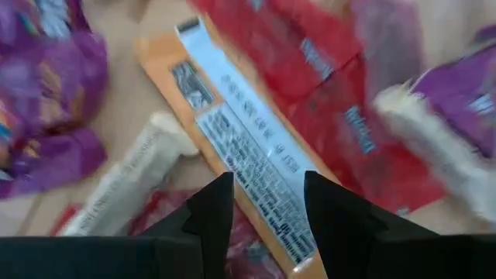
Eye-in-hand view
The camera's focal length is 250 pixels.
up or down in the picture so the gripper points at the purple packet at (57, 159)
up
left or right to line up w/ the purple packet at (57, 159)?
left
